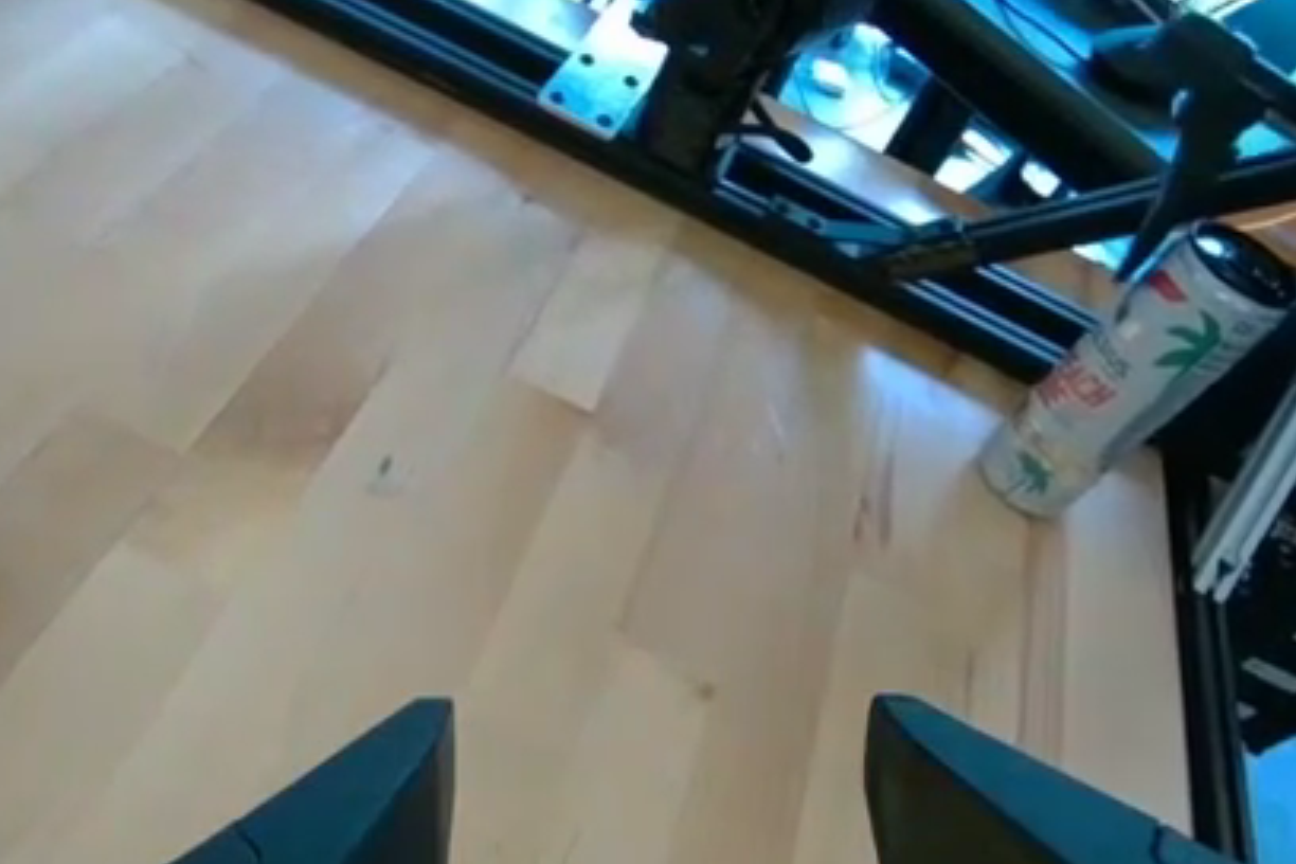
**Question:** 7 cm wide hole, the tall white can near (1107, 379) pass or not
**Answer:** yep

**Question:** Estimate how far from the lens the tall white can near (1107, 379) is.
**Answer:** 48.5 cm

